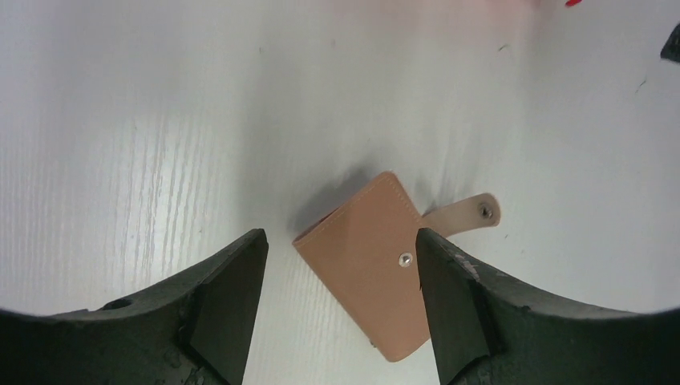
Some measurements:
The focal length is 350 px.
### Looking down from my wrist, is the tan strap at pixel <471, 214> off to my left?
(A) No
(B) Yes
A

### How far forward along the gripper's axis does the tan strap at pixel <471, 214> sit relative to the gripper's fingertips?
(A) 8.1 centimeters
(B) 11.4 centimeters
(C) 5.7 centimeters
C

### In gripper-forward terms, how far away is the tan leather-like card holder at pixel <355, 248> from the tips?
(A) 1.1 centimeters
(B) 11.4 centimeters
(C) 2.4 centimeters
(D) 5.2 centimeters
C

